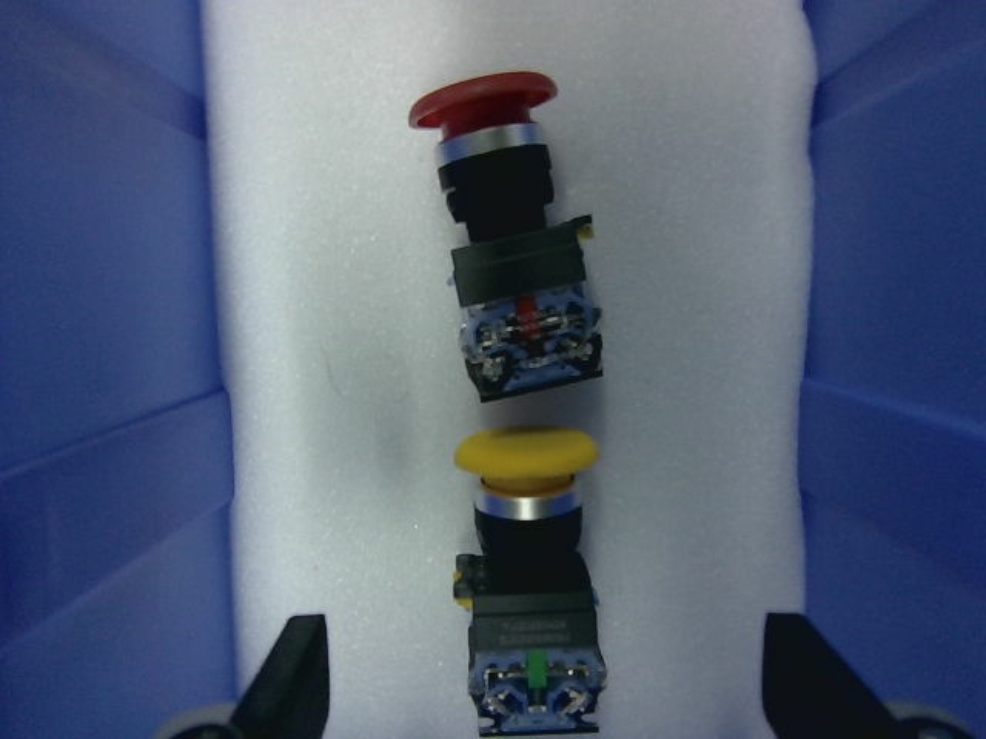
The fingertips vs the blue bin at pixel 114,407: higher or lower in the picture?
Lower.
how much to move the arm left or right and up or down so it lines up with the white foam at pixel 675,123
Right by 3.8cm and up by 12.2cm.
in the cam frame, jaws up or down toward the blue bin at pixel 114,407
Up.
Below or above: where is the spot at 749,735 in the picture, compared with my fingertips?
Below.
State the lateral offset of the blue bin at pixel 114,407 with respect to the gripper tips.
Left by 9.7cm.
